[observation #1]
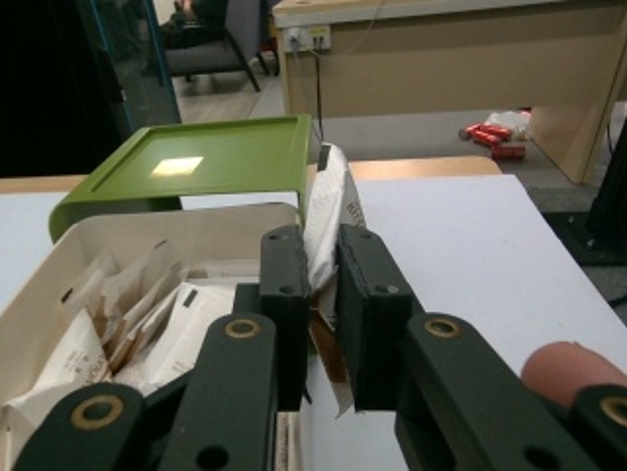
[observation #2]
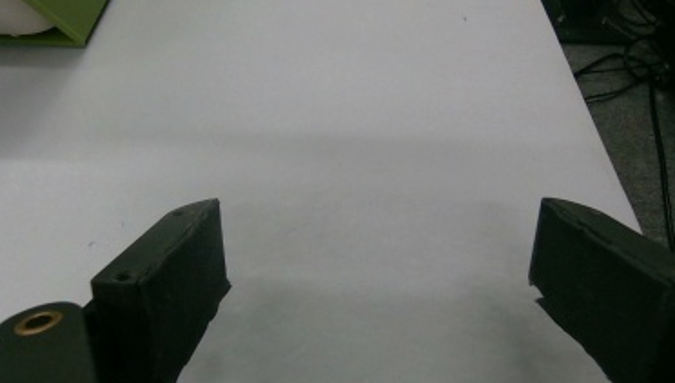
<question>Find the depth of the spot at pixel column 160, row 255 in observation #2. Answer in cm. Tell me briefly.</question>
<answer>I'd estimate 6.8 cm.</answer>
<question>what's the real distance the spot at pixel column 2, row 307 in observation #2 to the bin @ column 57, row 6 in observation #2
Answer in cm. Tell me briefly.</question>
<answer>Close to 11.0 cm.</answer>
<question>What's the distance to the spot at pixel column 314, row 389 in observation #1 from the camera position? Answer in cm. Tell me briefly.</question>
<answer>Maybe 27.0 cm.</answer>
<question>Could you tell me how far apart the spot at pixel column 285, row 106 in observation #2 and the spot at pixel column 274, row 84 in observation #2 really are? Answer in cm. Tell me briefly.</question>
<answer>About 1.3 cm.</answer>
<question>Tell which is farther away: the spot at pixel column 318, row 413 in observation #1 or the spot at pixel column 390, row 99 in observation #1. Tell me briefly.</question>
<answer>The spot at pixel column 390, row 99 in observation #1 is further away.</answer>
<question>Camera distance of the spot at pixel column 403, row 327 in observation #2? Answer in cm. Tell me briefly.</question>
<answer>About 10.8 cm.</answer>
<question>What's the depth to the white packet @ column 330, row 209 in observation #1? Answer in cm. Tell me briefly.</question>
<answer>11.6 cm from the camera.</answer>
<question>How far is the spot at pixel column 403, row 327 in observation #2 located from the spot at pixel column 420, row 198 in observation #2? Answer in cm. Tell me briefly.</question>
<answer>Roughly 4.2 cm.</answer>
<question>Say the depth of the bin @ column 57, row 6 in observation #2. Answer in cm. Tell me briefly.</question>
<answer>15.1 cm from the camera.</answer>
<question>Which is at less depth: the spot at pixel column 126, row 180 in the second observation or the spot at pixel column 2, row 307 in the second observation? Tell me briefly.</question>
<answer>Looks like the spot at pixel column 2, row 307 in the second observation.</answer>
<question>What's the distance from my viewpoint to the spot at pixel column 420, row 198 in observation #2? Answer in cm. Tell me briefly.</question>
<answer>Around 13.0 cm.</answer>
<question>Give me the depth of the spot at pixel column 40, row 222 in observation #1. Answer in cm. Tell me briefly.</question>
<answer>Its depth is about 47.5 cm.</answer>
